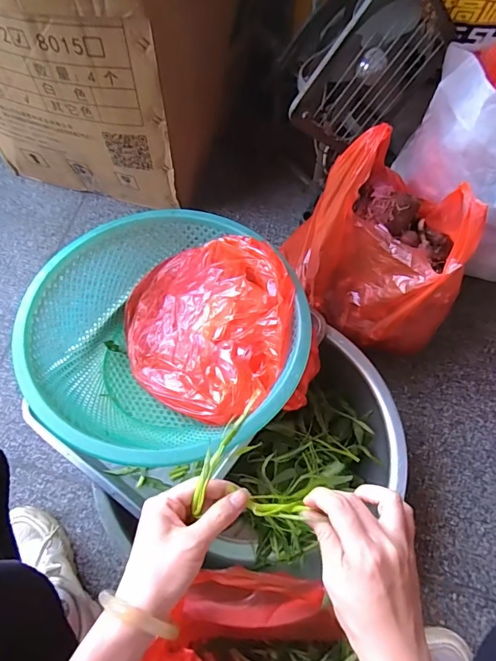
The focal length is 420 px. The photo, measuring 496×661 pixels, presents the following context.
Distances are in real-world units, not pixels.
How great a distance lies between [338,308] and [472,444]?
329 mm

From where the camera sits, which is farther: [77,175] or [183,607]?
[77,175]

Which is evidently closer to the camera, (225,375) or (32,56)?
(225,375)

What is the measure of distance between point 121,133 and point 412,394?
2.212ft

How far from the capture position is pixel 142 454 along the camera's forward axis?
470 millimetres

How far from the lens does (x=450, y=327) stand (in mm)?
808

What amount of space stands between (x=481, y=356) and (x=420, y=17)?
1.823 feet

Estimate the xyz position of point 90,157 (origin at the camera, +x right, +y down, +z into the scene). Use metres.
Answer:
(-0.294, -0.323, 0.792)

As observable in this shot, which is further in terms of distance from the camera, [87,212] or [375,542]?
[87,212]

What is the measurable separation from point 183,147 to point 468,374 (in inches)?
25.97

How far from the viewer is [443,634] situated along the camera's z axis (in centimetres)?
57.9

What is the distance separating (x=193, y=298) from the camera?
24.59 inches

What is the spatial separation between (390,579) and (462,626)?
1.482 ft

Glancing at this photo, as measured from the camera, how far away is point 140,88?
2.106 ft

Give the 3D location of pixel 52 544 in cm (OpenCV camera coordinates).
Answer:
(-27.2, 29.7, 59.1)

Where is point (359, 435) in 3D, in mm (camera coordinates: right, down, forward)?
(175, 164, 666)

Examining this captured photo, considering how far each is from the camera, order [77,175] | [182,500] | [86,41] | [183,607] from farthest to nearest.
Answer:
1. [77,175]
2. [86,41]
3. [183,607]
4. [182,500]

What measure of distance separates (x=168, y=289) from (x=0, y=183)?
56.3 centimetres

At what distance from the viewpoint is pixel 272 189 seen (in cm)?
95.5

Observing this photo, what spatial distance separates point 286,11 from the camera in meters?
0.770

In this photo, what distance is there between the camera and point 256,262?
559 mm

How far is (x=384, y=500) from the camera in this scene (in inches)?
13.06

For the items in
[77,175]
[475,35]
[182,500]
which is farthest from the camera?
[77,175]
